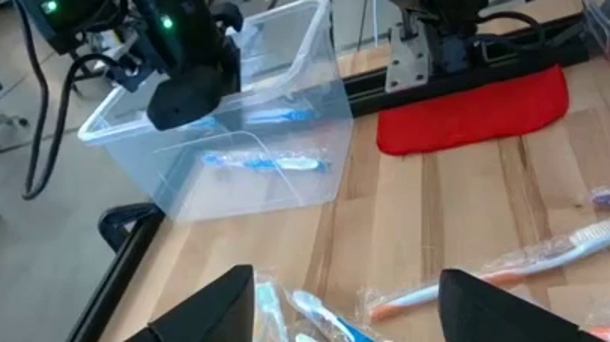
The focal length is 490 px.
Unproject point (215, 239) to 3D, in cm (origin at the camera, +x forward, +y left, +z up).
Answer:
(51.9, 9.6, -7.4)

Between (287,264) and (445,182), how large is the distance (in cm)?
16.4

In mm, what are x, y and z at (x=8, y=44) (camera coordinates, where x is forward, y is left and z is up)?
(5311, 3212, 1370)

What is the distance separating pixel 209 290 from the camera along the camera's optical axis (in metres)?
0.091

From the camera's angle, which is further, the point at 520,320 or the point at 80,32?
the point at 80,32

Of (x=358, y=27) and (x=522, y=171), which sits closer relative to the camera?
(x=522, y=171)

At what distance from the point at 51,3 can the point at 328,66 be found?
251 millimetres

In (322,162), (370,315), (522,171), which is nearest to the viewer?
(370,315)

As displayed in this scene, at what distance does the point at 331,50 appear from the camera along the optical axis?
512 millimetres

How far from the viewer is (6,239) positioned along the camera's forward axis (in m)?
2.775

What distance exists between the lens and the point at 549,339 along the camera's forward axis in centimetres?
6.9

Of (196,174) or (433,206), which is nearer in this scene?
(433,206)

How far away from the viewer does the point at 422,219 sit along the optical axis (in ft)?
1.395

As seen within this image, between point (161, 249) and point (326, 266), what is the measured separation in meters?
0.215

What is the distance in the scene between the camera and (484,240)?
0.380 m

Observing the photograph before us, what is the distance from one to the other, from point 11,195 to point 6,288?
106.1 centimetres

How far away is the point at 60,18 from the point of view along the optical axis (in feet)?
1.227

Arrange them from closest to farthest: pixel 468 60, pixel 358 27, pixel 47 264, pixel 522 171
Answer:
1. pixel 522 171
2. pixel 468 60
3. pixel 47 264
4. pixel 358 27

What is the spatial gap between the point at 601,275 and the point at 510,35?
0.324 metres

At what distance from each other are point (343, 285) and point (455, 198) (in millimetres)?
127

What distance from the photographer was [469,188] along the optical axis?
43.3 centimetres

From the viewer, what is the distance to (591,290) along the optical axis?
1.033 feet

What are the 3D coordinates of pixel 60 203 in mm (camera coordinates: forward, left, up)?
(2864, 1449, -193)
